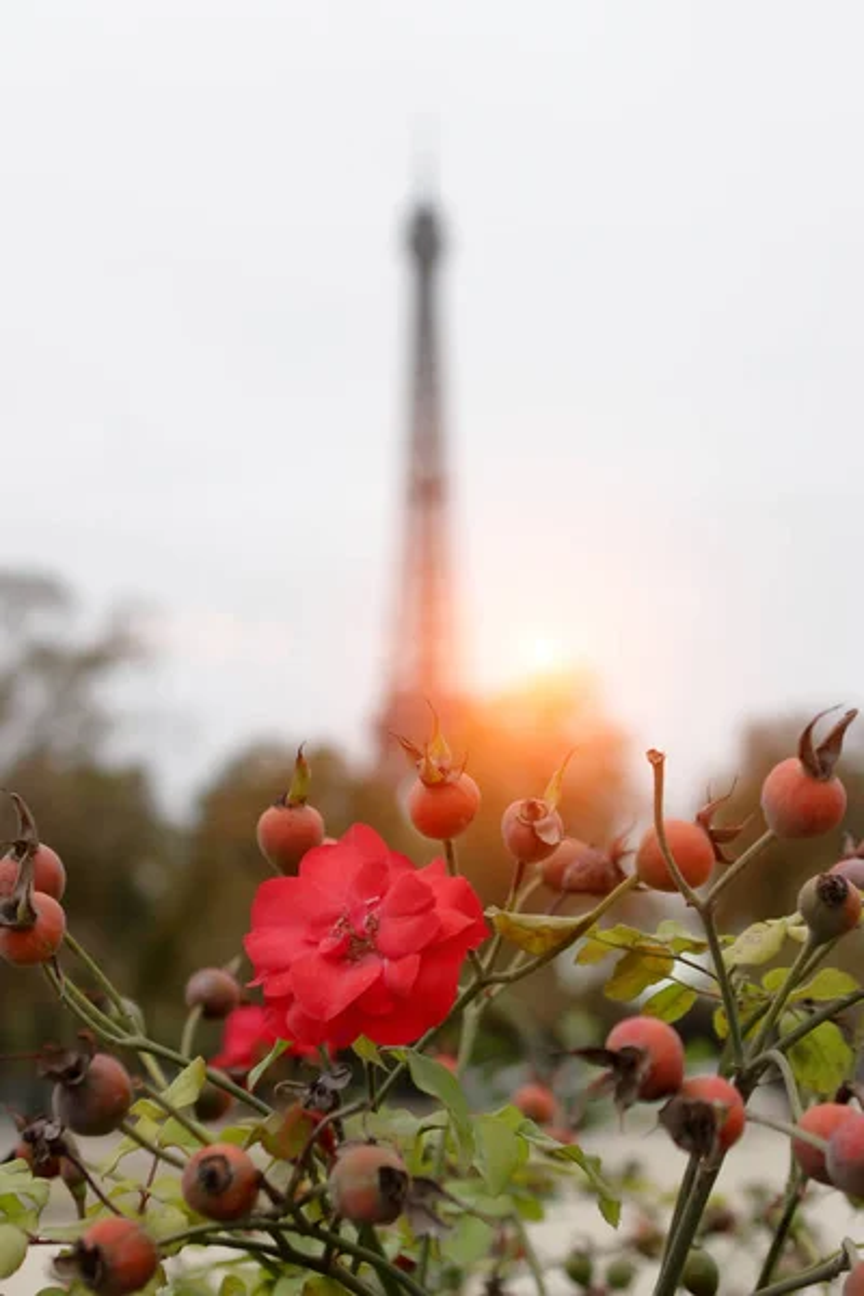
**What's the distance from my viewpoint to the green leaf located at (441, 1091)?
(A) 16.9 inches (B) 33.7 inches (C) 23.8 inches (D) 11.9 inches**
(C) 23.8 inches

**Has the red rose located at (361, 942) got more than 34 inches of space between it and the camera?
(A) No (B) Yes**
(A) No

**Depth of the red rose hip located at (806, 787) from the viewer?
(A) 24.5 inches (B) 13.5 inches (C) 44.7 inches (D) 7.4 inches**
(A) 24.5 inches

